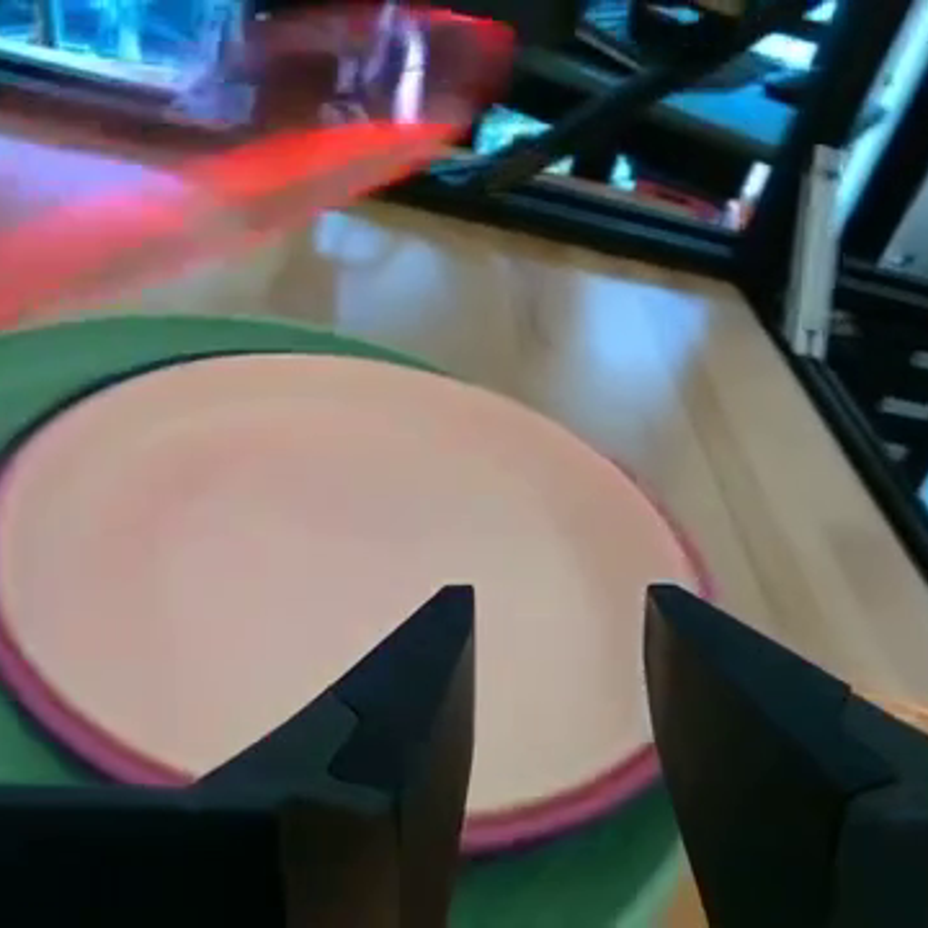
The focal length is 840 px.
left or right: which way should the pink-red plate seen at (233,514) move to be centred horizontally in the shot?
right
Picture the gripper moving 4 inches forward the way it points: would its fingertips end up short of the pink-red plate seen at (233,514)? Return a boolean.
true
